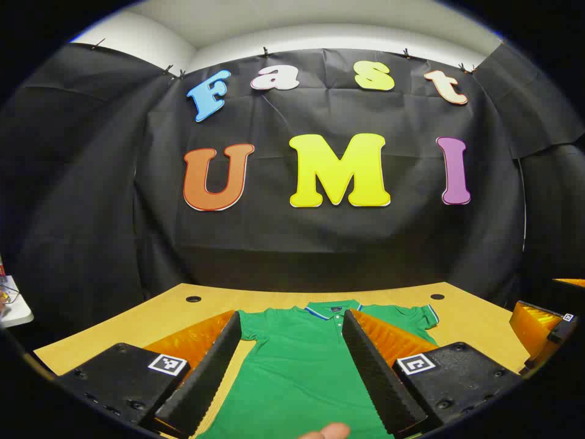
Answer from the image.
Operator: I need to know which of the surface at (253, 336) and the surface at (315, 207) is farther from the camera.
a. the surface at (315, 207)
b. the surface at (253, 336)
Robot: a.
